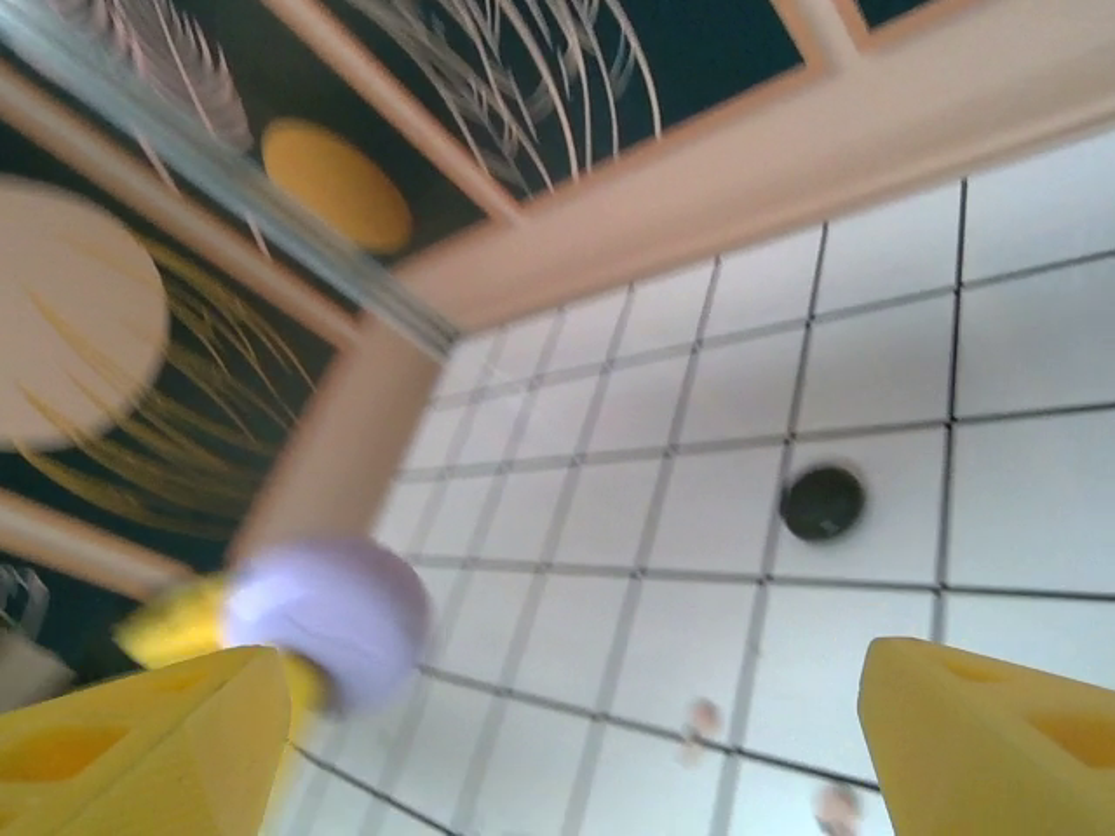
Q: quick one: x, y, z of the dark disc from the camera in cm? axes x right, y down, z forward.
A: (15.6, 4.4, 40.3)
